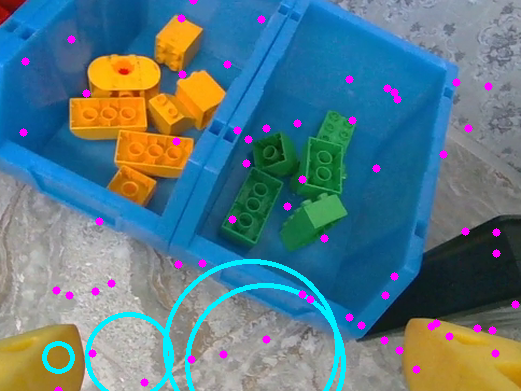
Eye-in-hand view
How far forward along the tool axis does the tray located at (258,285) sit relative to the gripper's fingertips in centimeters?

17.4

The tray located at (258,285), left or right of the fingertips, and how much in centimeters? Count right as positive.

1.4

